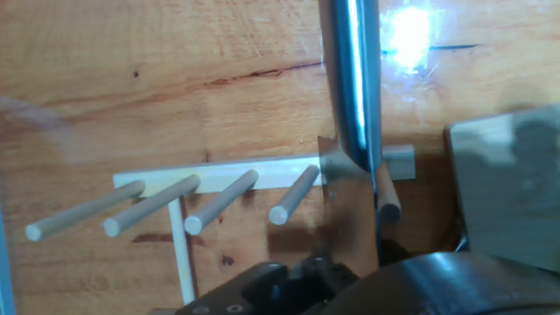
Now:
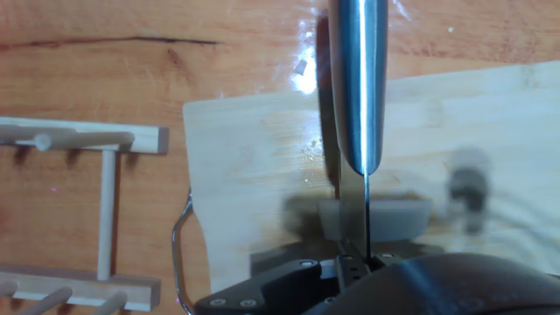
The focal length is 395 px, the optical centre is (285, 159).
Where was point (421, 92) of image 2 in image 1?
out of view
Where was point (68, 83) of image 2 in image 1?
[296, 114]
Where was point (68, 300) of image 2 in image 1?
out of view
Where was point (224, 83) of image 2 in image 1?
[487, 93]
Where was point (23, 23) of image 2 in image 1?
[238, 52]
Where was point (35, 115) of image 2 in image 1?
[263, 152]
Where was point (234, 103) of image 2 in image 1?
[517, 120]
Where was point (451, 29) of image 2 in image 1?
out of view
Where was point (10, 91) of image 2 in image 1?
[233, 129]
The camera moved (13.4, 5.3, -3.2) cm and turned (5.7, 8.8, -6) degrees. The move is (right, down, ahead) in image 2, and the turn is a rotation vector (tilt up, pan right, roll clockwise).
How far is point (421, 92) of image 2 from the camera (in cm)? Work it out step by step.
Match in image 1: out of view, so can't triangulate
Estimated depth ~ 27.7 cm
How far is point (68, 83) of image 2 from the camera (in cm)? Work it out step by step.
Match in image 1: (296, 114)
Lens distortion: small
Corrected for the turn = (296, 114) rotated by (-5.7, -8.8, 6) degrees = (238, 152)
Parallax in x = 238 - 68 = 170 px
Pixels from centre = 238 - 285 = -47 px
Depth = (focal length * move right - pixels from centre * move ahead) / parallax = (395 * 13.4 - (-47) * (-3.2)) / 170 = (5293 - 150.4) / 170 = 5142.6 / 170 = 30.3 cm
